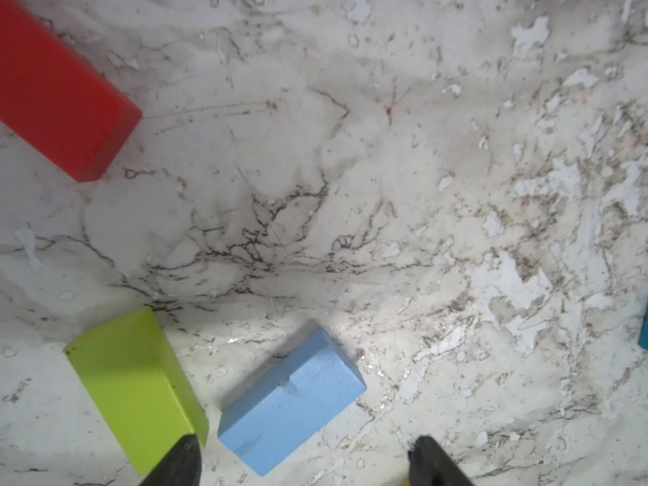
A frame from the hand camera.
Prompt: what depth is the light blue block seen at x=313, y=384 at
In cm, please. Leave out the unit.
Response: 13.6

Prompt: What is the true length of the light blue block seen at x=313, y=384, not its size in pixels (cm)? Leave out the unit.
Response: 6.1

